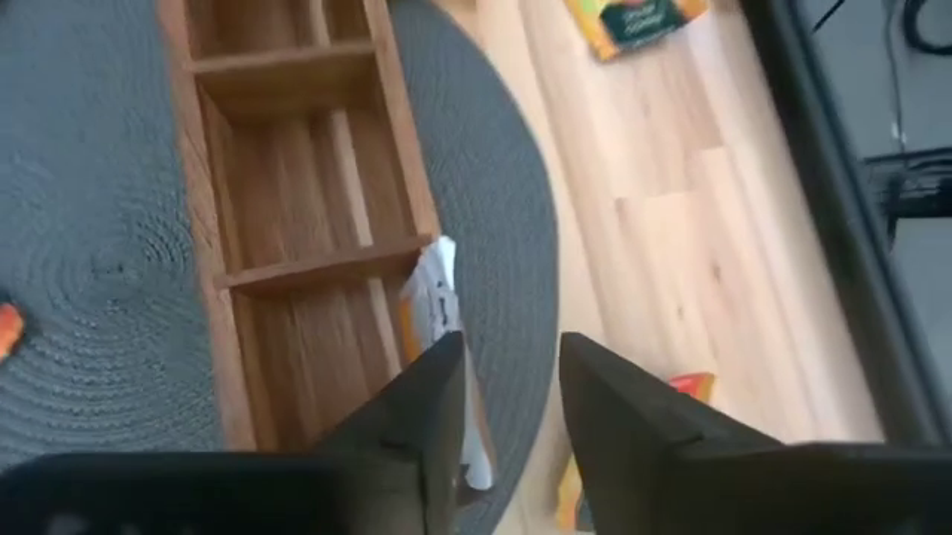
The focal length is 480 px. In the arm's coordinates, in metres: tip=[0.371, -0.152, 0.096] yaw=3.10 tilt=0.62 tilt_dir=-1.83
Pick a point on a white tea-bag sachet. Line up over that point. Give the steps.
White tea-bag sachet: pixel (436, 315)
Going straight down, the gripper lands at: (460, 370)
Offset right in the picture ≈ -0.017 m
Offset up in the picture ≈ 0.011 m
Picture right, in the arm's axes = (cos(yaw), sin(yaw)) = (cos(3.10), sin(3.10)) = (-0.999, 0.042)
Picture up, in the arm's axes = (-sin(yaw), cos(yaw)) = (-0.042, -0.999)
Move = offset right × picture right + offset up × picture up = -0.017 × (-0.999, 0.042) + 0.011 × (-0.042, -0.999) = (0.017, -0.012) m
Goal = tip + move = (0.371, -0.152) + (0.017, -0.012) = (0.388, -0.164) m
Length of the move = √(0.017² + (-0.012)²) = 0.021 m
Lined up to begin with (within 0.02 m)? 0.021 ≥ 0.02, so no
